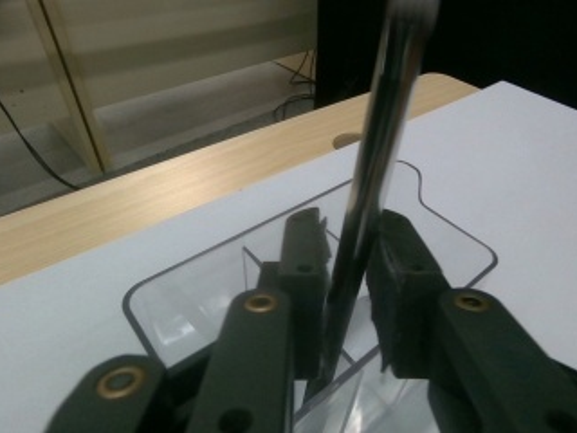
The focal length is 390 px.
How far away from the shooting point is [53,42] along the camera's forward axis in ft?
3.64

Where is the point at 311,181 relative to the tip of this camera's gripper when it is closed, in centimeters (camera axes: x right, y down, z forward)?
(0.4, -3.7, 21.3)

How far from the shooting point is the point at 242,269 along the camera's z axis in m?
0.14

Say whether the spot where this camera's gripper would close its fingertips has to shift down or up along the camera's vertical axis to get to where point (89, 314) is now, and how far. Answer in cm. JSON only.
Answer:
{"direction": "down", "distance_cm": 4.8}

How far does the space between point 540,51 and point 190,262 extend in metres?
1.11

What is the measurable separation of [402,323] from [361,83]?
4.843ft

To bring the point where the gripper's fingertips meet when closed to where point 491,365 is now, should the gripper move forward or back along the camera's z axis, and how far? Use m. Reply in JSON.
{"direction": "back", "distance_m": 0.059}

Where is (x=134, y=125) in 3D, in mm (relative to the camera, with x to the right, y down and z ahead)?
(-640, -379, 1657)

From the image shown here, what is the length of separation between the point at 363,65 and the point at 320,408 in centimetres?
145.5

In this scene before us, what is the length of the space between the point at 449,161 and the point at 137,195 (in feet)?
0.92

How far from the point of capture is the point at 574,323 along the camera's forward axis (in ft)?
0.75

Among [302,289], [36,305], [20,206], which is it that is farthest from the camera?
[20,206]

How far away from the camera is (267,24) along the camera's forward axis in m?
1.55

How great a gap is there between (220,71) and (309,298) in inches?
62.34

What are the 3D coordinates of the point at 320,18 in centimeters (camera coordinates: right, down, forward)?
(10.2, -63.1, 124.2)

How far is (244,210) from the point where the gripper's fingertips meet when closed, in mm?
190

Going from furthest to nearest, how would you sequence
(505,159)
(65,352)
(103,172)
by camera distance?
(103,172)
(505,159)
(65,352)

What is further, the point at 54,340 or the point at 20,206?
the point at 20,206

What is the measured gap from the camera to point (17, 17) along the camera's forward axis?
1.03 meters

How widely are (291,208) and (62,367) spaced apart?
0.568 ft

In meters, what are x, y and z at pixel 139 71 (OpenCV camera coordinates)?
(-0.493, -0.483, 1.320)

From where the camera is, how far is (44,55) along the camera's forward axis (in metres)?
1.11

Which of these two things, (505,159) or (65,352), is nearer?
(65,352)

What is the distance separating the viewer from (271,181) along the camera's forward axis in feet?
1.06

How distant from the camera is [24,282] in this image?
0.24 meters

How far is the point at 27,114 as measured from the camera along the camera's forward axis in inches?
45.72

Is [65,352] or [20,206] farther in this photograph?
[20,206]
